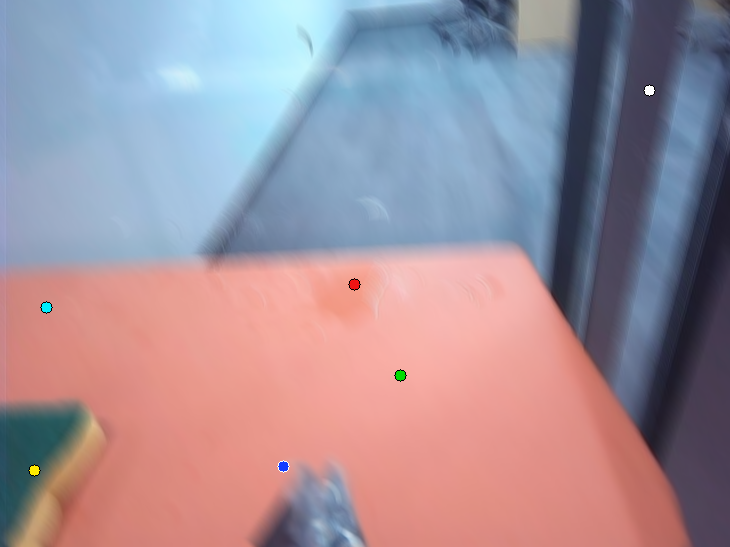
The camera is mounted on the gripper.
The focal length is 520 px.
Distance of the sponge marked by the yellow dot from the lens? ~288 mm
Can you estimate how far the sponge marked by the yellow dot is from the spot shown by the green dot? ~223 mm
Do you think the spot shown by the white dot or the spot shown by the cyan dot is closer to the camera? the spot shown by the white dot
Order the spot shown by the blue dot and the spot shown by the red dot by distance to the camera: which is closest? the spot shown by the blue dot
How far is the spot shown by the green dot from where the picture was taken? ~361 mm
